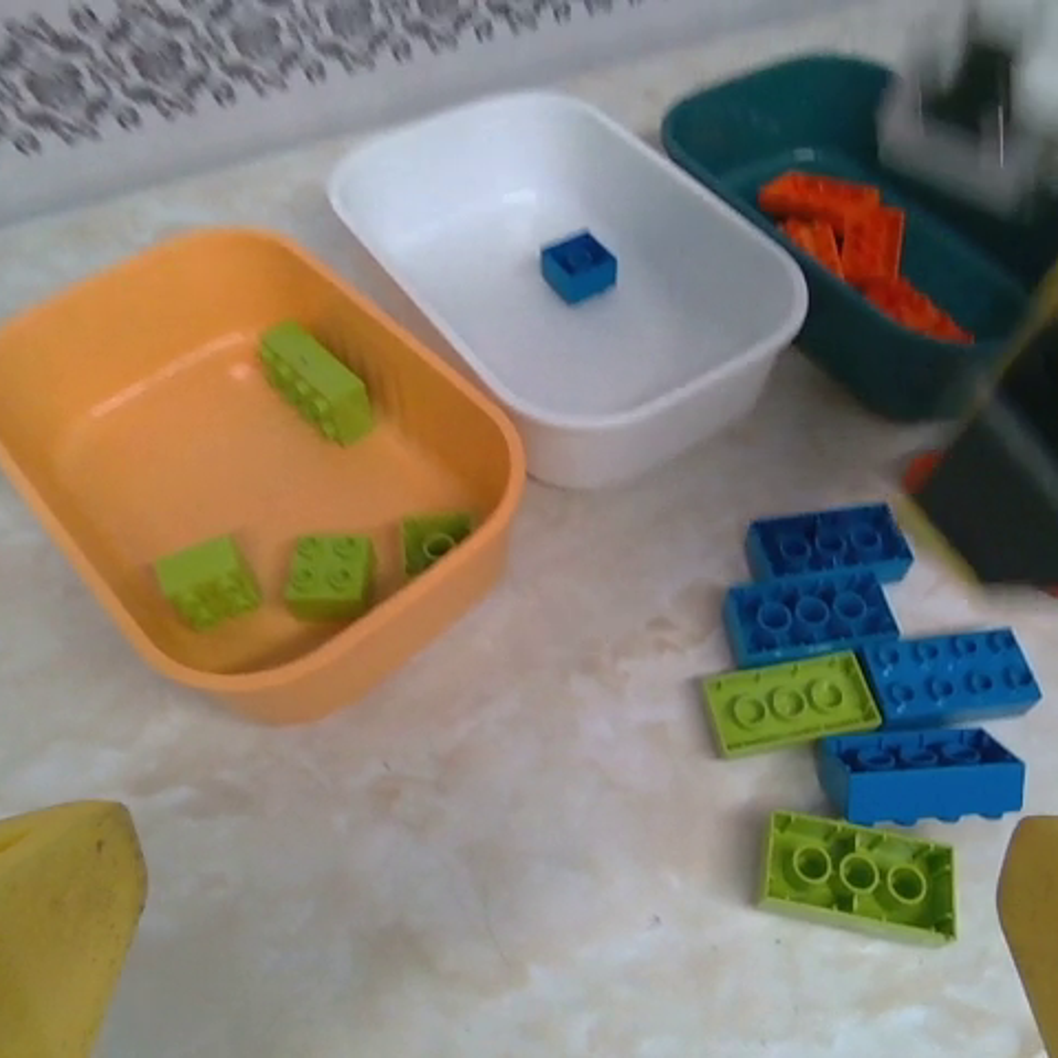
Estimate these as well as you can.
From the image, the width of the orange tub at pixel x=29, y=397 is estimated at 163 mm.
Between the dark teal tub at pixel x=724, y=120 and the orange tub at pixel x=29, y=397, the one that comes first in depth is the orange tub.
The white tub at pixel x=402, y=188 sits 479 mm from the camera.
